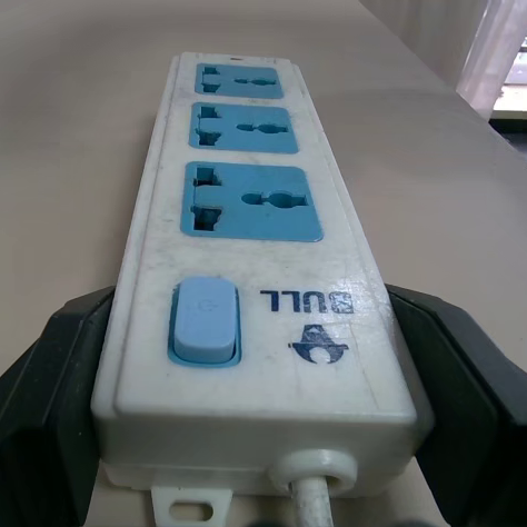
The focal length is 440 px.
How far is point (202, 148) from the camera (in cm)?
13.0
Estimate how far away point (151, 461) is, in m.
0.08
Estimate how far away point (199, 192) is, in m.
0.11
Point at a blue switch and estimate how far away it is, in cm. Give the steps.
Location: (205, 320)
Edge pixels: (172, 319), (238, 322)
Size in the image = √((238 - 172)² + (322 - 319)²) = 66 px
Physical size ≈ 1.1 cm
Distance = focal length × physical size / size in the image = 440 × 1.1 / 66 = 7.3 cm
